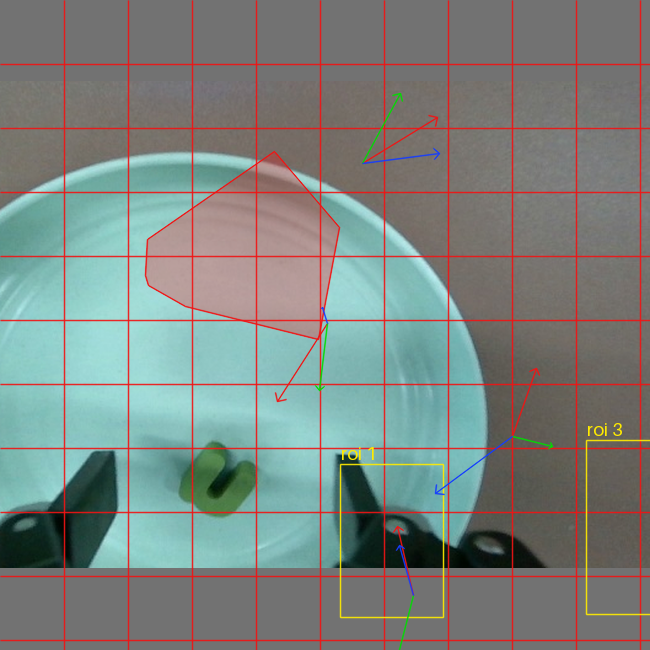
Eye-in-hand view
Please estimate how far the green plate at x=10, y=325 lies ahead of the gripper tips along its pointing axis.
Approximately 0.3 inches
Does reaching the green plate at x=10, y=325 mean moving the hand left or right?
Left
